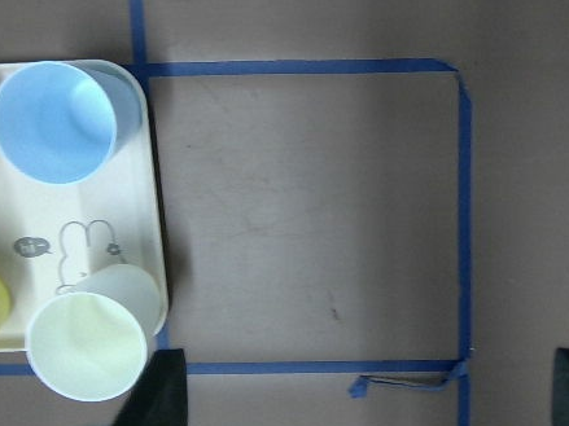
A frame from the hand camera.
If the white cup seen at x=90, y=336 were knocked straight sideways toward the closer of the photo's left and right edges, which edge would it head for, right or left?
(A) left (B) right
(A)
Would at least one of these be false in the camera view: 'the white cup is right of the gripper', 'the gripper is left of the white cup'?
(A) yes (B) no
(A)
